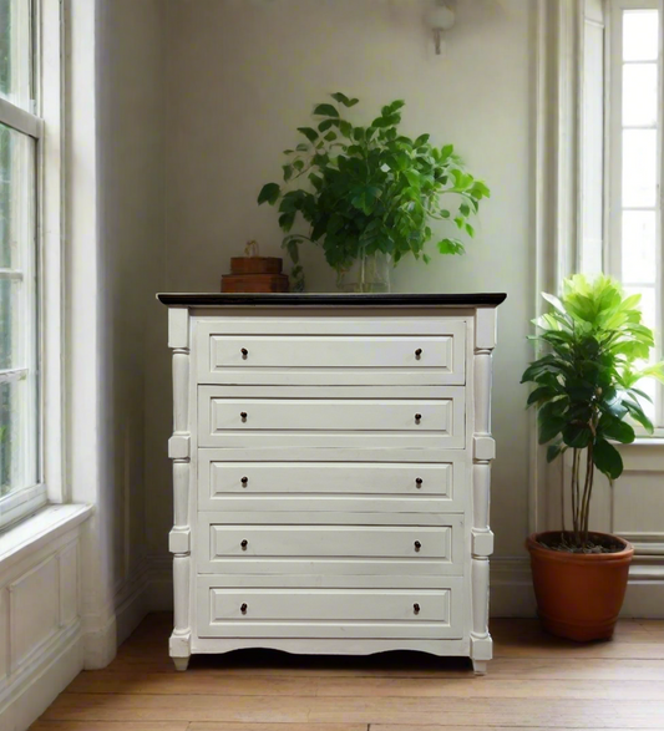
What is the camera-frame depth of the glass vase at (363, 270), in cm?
273.2
